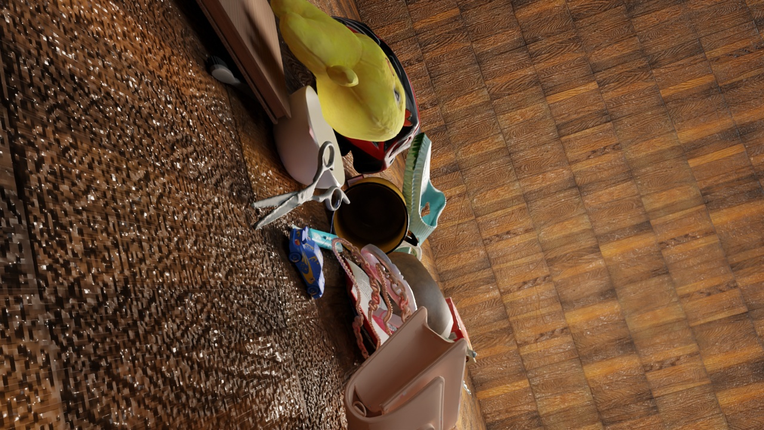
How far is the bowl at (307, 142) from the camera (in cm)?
60.1
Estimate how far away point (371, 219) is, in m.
0.710
